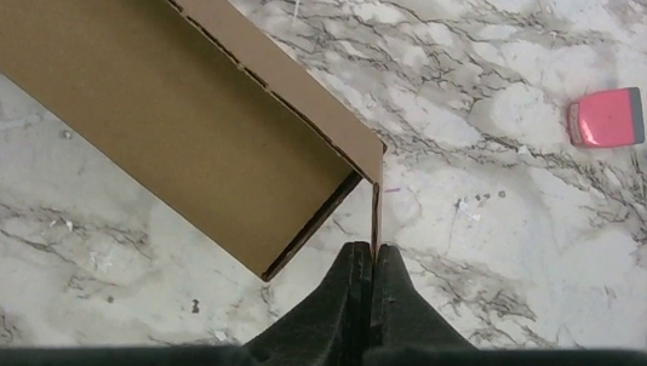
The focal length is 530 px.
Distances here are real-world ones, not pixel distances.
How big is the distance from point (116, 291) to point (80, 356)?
0.352 metres

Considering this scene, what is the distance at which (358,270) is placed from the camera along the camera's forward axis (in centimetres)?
11.7

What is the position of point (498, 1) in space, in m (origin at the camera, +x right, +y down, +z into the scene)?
(0.130, -0.134, 0.377)

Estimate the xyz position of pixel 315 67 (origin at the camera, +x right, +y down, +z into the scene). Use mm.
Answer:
(-4, -80, 367)

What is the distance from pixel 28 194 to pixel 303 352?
334 mm

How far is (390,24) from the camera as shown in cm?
37.1

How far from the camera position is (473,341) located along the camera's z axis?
38.3 cm

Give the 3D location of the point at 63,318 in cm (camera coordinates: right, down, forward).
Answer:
(-16.5, 8.7, 35.9)

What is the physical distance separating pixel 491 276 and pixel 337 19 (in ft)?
0.714

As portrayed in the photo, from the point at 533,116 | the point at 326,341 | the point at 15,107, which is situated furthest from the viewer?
the point at 533,116

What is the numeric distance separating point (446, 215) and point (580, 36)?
174 millimetres

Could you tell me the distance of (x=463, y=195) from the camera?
379mm

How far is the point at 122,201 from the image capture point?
360 mm

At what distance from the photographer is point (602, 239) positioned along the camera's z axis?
0.389m

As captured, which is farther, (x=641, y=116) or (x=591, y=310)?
(x=591, y=310)

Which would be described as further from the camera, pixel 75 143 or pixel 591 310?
pixel 591 310

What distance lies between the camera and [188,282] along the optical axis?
365 millimetres

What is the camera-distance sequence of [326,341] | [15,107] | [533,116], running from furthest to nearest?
[533,116] > [15,107] > [326,341]

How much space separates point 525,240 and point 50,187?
328mm

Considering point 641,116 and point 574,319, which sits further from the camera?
point 574,319

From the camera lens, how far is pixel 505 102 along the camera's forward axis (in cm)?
37.9

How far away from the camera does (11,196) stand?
0.355m
